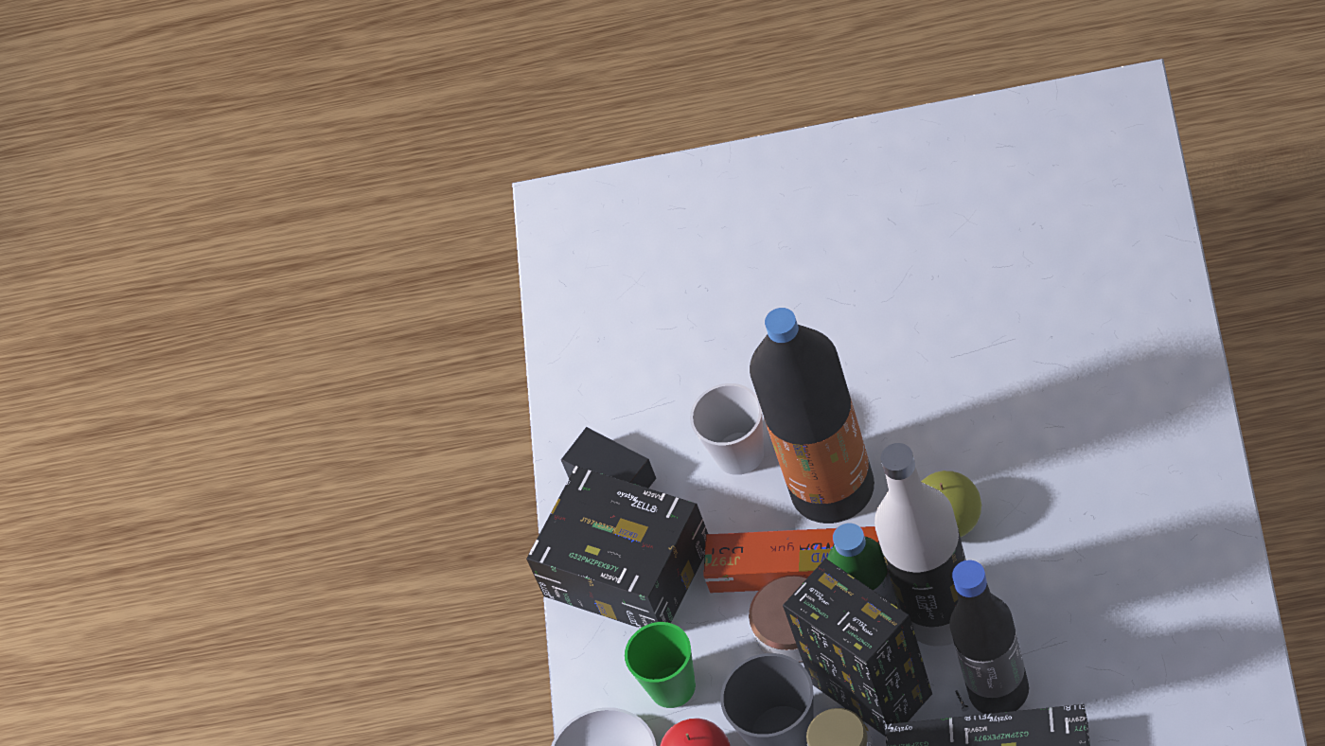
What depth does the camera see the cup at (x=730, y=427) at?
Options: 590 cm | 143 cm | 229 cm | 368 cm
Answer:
368 cm
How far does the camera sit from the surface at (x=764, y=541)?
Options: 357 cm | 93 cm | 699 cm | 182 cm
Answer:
357 cm
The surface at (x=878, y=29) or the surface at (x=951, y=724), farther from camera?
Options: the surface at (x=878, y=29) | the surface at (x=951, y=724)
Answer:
the surface at (x=878, y=29)
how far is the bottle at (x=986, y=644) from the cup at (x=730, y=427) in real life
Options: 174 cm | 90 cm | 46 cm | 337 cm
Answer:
46 cm
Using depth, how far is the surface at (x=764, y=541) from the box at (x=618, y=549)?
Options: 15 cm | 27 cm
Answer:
15 cm
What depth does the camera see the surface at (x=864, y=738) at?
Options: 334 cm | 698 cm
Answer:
334 cm
